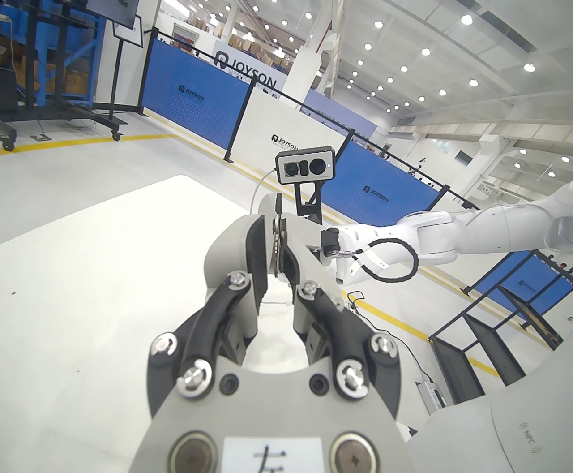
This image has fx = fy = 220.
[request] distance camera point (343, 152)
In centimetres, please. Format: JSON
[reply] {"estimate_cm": 305.1}
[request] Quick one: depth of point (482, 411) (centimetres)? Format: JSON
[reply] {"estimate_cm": 30.5}
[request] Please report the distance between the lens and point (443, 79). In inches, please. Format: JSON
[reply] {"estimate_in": 172.8}
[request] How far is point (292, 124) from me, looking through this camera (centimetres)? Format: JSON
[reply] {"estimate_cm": 300.2}
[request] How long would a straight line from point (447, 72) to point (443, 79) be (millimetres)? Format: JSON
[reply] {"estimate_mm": 306}
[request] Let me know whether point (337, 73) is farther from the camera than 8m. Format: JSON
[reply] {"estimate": false}
